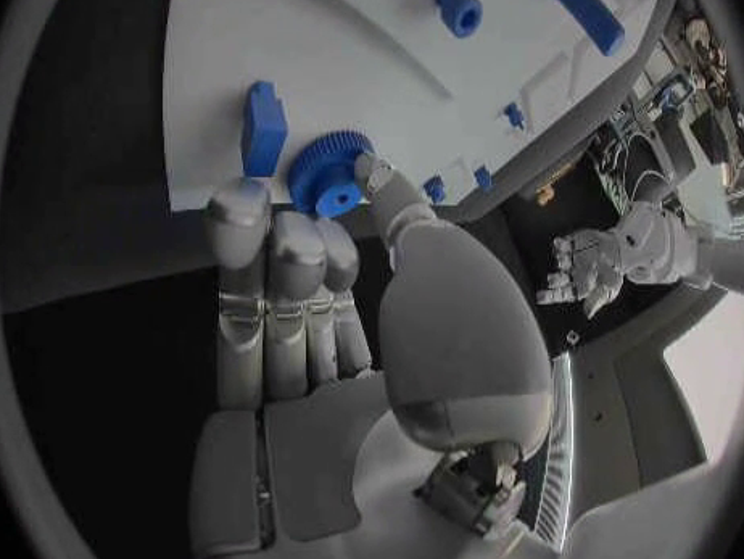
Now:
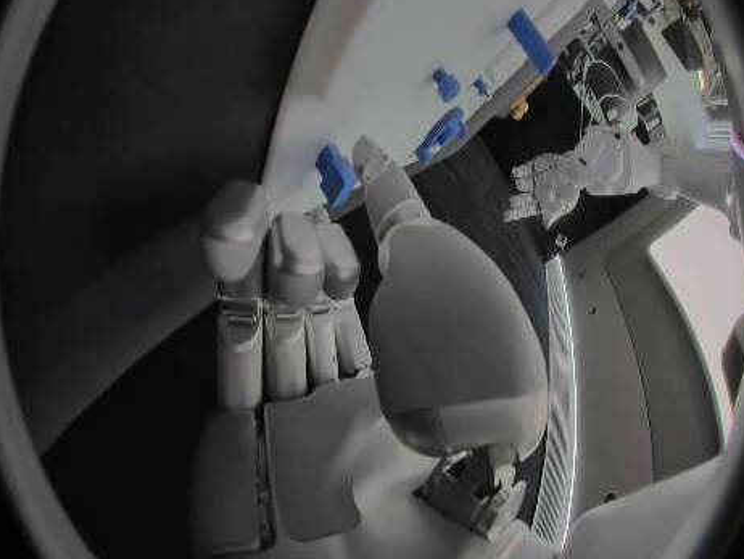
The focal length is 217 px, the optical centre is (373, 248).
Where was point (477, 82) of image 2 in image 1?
[510, 110]
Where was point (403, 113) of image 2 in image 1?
[405, 92]
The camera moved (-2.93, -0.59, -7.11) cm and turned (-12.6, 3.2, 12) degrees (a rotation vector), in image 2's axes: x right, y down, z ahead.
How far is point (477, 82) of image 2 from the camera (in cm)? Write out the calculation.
Same point in image 1: (510, 110)
Lens distortion: too large to triangulate
Depth ~ 20.4 cm
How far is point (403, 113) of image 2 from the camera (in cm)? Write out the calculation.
Same point in image 1: (405, 92)
Lens distortion: too large to triangulate
Depth ~ 16.3 cm
